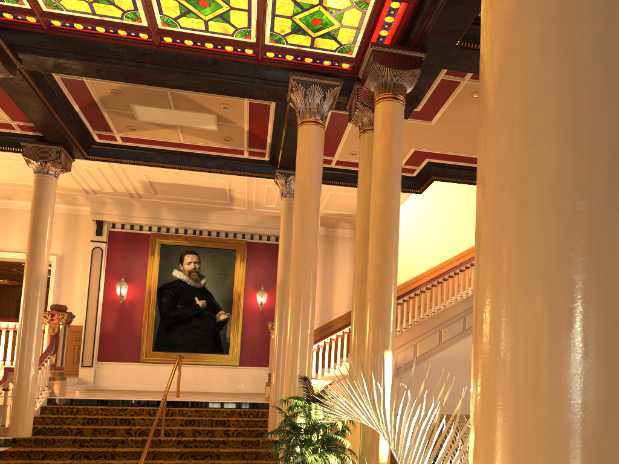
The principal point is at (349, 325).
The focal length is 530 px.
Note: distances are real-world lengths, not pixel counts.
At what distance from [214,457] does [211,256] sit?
696cm

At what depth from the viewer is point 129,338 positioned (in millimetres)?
13729

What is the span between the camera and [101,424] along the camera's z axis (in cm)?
938

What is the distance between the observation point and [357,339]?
6.65 metres

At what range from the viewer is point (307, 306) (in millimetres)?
6528

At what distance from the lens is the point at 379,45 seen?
233 inches

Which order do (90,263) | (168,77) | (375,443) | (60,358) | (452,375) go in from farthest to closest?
(90,263) → (452,375) → (60,358) → (168,77) → (375,443)

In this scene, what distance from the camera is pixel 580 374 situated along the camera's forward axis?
950mm

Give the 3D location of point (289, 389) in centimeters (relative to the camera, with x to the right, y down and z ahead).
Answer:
(-74, 79, 643)

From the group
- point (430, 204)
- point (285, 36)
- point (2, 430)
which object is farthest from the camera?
point (430, 204)

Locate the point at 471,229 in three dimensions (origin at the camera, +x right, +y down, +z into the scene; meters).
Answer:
(3.67, -2.96, 16.14)

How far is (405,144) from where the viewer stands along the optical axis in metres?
9.23

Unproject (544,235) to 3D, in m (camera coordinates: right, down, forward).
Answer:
(0.36, -0.17, 0.99)

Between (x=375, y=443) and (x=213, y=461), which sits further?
(x=213, y=461)

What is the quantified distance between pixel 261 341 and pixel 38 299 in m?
6.24

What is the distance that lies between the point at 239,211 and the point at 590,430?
1379 cm

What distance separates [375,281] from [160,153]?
6123 mm

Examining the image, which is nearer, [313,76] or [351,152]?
[313,76]

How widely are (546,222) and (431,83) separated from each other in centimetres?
697

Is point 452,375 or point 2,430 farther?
point 452,375

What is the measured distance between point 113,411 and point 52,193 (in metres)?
4.03

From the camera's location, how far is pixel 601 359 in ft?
3.13

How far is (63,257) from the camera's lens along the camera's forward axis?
13.8m
